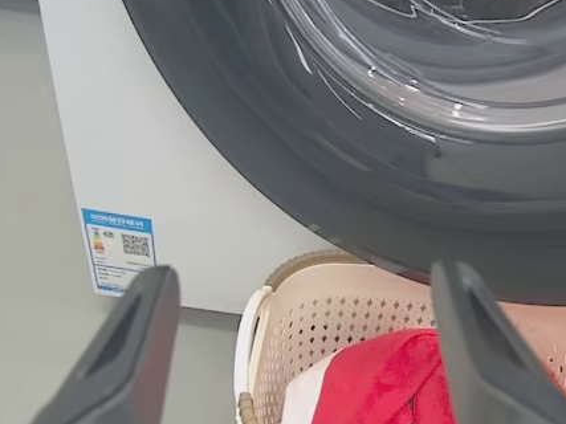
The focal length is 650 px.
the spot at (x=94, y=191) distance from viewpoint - 23.7 inches
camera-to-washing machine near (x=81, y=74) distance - 21.0 inches
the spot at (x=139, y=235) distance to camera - 24.7 inches
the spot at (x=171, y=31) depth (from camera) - 18.2 inches
